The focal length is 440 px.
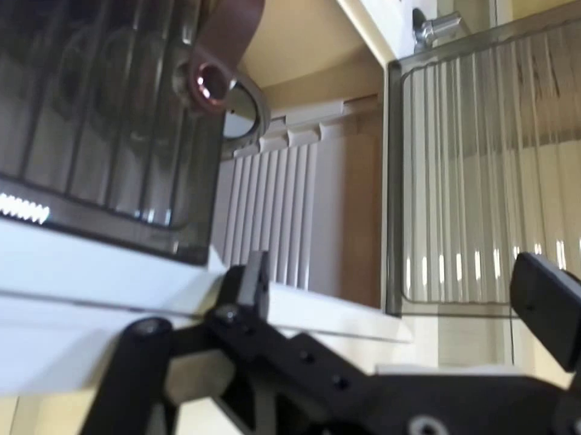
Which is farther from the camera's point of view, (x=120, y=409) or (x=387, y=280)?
(x=387, y=280)

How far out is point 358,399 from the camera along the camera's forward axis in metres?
0.080

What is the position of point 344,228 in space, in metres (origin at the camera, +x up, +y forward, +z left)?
(-0.009, 0.389, -0.047)

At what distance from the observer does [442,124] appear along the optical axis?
1.102 feet

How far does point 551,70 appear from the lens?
297 mm

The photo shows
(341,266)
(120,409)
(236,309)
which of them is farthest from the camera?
(341,266)

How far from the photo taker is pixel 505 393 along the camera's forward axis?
90 mm

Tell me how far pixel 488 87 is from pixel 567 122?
0.196 ft

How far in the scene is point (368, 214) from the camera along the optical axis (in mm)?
376

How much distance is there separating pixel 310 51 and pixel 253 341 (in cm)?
34.8

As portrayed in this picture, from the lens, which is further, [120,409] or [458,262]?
[458,262]

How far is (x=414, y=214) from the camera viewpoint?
1.097 feet

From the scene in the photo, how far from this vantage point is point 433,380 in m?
0.094

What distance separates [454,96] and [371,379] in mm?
298

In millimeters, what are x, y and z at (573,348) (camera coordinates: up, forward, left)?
(-38, 126, -82)

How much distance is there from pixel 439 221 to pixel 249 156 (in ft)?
0.754

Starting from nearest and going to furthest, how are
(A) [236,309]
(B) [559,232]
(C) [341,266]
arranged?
(A) [236,309] < (B) [559,232] < (C) [341,266]

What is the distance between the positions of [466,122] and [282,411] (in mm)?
288

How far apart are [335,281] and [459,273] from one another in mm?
111

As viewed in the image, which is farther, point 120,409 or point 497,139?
point 497,139

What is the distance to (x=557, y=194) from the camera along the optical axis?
0.283 m

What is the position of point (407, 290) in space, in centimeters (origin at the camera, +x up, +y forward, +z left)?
(-5.4, 32.4, -8.6)

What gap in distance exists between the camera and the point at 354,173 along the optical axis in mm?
395
